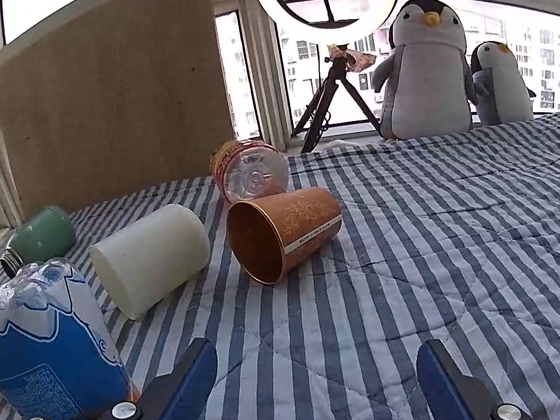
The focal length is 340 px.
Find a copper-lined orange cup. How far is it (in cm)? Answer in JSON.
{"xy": [275, 231], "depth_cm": 24.3}
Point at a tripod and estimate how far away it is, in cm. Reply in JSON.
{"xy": [318, 110], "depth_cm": 52.8}
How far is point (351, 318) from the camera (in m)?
0.229
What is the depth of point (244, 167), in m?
0.366
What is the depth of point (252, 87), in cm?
61.6
